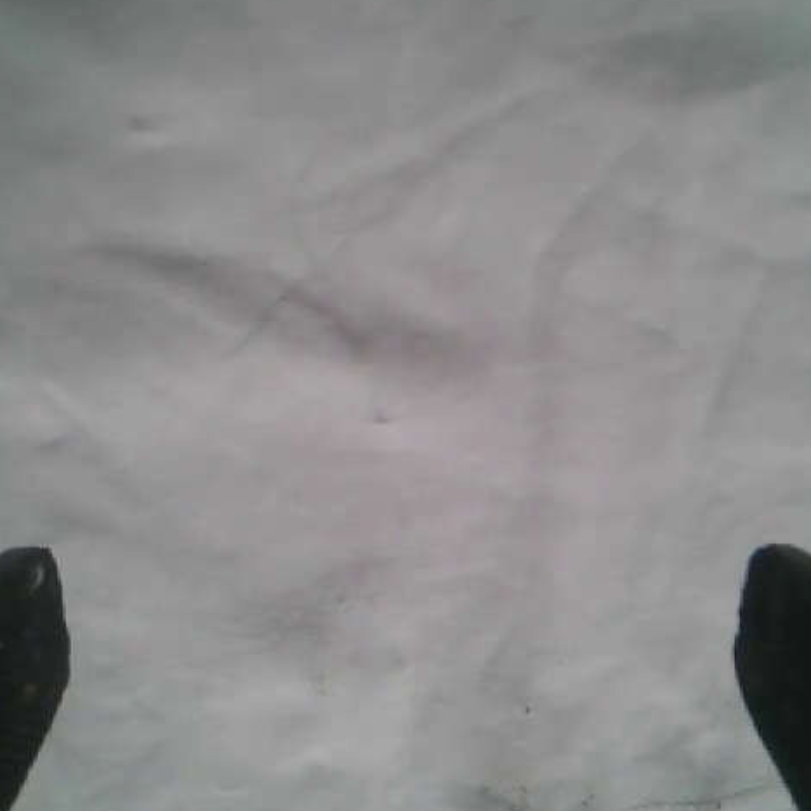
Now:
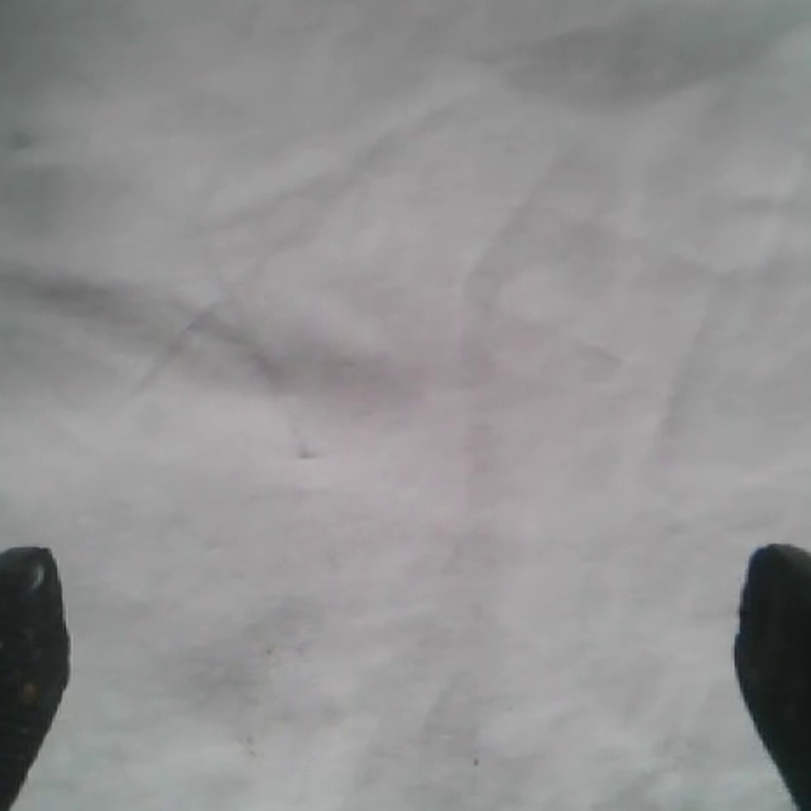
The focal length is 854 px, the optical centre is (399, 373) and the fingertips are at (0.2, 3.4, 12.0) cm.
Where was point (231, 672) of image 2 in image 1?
[307, 617]
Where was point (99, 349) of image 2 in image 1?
[200, 316]
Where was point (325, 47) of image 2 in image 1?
[416, 44]
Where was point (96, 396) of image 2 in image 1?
[195, 359]
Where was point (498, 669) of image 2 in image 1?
[551, 624]
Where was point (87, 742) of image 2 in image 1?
[171, 678]
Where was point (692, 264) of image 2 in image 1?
[744, 253]
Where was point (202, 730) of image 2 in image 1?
[276, 669]
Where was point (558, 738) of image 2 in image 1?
[604, 692]
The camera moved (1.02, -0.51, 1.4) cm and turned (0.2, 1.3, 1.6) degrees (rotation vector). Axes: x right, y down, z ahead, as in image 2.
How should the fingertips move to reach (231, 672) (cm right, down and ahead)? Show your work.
In image 1: (307, 617)
Lens distortion: small
Without the rotation = (307, 617) rotated by (-0.2, -1.3, -1.6) degrees = (294, 624)
Parallax in x = 294 − 231 = 63 px
Pixels from centre = 294 − 399 = -105 px
Depth = (focal length × move right − pixels from centre × move ahead) ÷ parallax = (854 × 1.02 − (-105) × 1.4) ÷ 63 = (871.08 − (-147)) ÷ 63 = 1018.08 ÷ 63 = 16.2 cm
Right of the camera = (x − centre x) × depth ÷ focal length = (231 − 399) × 16.2 ÷ 854 = -3.2 cm
Down from the camera = (y − centre y) × depth ÷ focal length = (672 − 373) × 16.2 ÷ 854 = 5.7 cm
From the fingertips = (right, down, depth) − fingertips = (-3.2, 5.7, 16.2) − (0.2, 3.4, 12.0) = (-3.4, 2.3, 4.2) cm
Between the fingers? no
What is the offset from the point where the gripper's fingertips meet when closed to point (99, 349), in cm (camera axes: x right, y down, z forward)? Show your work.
In image 1: (200, 316)
Lens distortion: small
Without the rotation = (200, 316) rotated by (-0.2, -1.3, -1.6) degrees = (178, 325)
Parallax in x = 178 − 99 = 79 px
Pixels from centre = 178 − 399 = -221 px
Depth = (focal length × move right − pixels from centre × move ahead) ÷ parallax = (854 × 1.02 − (-221) × 1.4) ÷ 79 = (871.08 − (-309.4)) ÷ 79 = 1180.48 ÷ 79 = 14.9 cm
Right of the camera = (x − centre x) × depth ÷ focal length = (99 − 399) × 14.9 ÷ 854 = -5.2 cm
Down from the camera = (y − centre y) × depth ÷ focal length = (349 − 373) × 14.9 ÷ 854 = -0.4 cm
From the fingertips = (right, down, depth) − fingertips = (-5.2, -0.4, 14.9) − (0.2, 3.4, 12.0) = (-5.4, -3.8, 2.9) cm
Between the fingers? no
